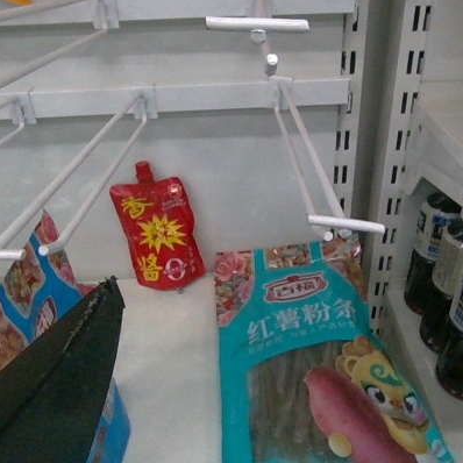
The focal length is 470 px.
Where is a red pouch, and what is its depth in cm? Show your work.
Position in the image: (154, 209)
Opposite edges: (125, 235), (192, 214)
Apparent size = √((192 − 125)² + (235 − 214)²) = 70 px
Actual size ≈ 9.0 cm
Distance from the camera = focal length × actual size / apparent size = 470 × 9.0 / 70 = 60.4 cm
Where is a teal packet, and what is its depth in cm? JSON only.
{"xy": [313, 390], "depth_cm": 43.6}
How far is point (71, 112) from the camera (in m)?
0.502
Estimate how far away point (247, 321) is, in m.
0.549
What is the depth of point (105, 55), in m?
0.492
